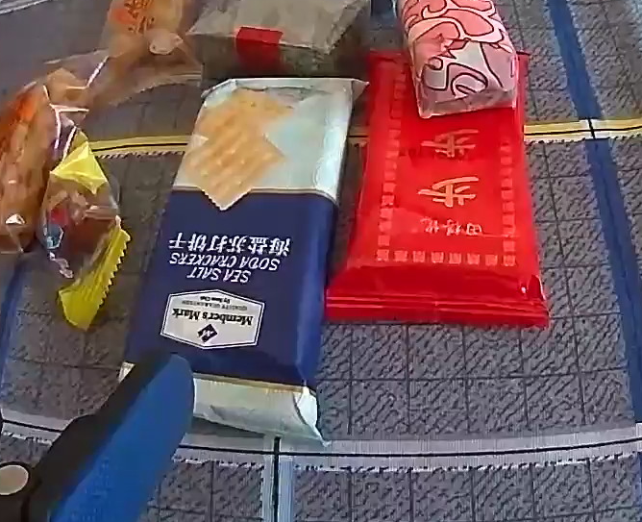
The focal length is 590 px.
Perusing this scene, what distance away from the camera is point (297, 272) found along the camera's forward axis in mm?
167

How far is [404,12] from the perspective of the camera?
0.19 metres

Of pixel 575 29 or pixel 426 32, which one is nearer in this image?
pixel 426 32

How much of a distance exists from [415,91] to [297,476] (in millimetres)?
130

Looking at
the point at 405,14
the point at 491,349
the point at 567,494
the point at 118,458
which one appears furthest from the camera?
the point at 405,14

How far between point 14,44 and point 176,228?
179mm

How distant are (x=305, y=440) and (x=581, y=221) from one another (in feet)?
0.36

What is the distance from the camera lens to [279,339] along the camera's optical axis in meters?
0.16

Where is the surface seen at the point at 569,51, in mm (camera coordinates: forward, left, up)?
(210, -98, 83)

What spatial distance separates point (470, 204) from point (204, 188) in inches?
3.29

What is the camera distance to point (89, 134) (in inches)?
8.97

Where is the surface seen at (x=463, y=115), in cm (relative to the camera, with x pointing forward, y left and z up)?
(18.8, -4.7, 4.8)

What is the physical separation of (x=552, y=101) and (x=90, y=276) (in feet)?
0.56

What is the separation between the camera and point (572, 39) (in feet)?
0.70

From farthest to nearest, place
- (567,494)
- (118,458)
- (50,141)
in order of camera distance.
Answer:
(50,141), (567,494), (118,458)

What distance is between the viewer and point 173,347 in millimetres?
163

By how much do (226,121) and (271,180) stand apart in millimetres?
32

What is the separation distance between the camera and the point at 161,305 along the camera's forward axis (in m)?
0.17

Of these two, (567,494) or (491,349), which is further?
(491,349)

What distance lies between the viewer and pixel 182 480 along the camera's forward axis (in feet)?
0.53

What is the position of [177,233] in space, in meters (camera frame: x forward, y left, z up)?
(0.181, 0.045, 0.008)

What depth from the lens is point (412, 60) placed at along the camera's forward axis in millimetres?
177

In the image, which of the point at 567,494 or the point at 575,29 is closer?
the point at 567,494
